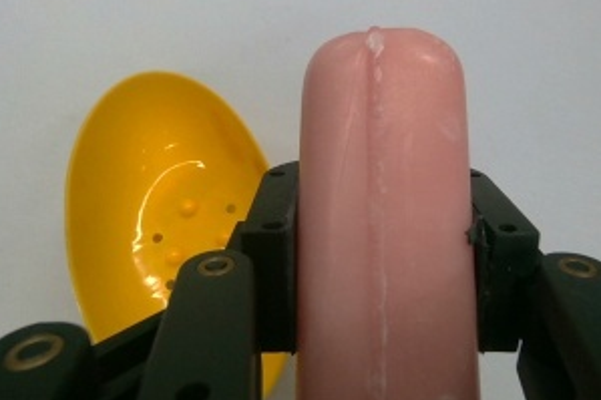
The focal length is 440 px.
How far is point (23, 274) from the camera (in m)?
0.19
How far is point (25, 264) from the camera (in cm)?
19.1
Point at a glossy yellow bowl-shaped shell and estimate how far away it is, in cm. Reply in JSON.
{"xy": [159, 218], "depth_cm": 17.8}
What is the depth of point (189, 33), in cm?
23.5
